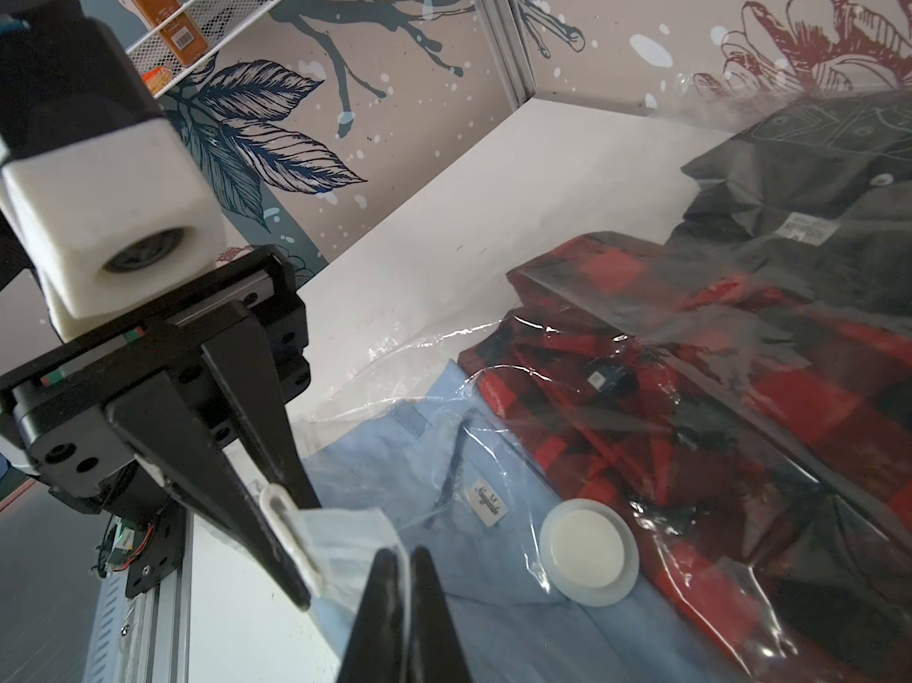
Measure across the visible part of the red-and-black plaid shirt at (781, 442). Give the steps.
True size ≈ 19.7 cm
Edges: (691, 619), (849, 311)
Apparent size = √((849 - 691)² + (619 - 311)²) = 346 px
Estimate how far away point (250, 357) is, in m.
0.142
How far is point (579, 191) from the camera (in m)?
0.516
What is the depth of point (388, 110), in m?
0.736
